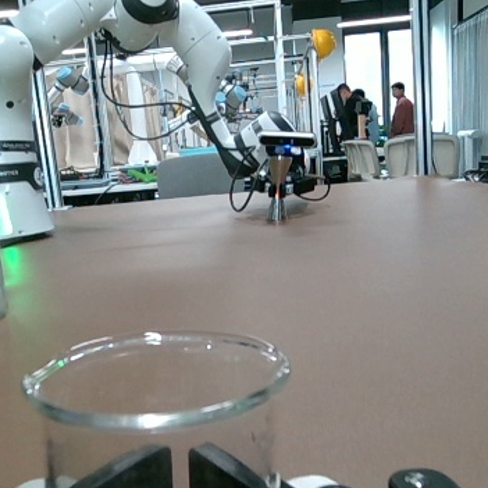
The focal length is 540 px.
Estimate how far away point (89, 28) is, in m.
1.12
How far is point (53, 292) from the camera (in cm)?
63.0
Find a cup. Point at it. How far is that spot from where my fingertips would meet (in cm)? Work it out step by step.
Where the fingertips would meet: pixel (184, 445), depth ≈ 16.4 cm
Cup: pixel (168, 442), depth ≈ 9.7 cm
Forward = object depth - fingertip depth = 9.7 - 16.4 = -6.7 cm
Right of the fingertips ≈ 0.2 cm
Down from the fingertips ≈ -2.5 cm
Distance = √(forward² + right² + down²) = √((-6.7)² + 0.2² + (-2.5)²) = 7.2 cm
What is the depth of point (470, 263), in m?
0.59
